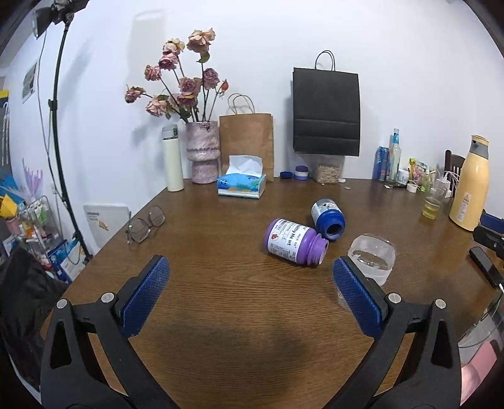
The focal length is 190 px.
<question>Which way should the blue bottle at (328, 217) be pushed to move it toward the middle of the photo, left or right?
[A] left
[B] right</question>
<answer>A</answer>
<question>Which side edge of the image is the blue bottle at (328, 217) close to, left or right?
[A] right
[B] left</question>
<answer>A</answer>
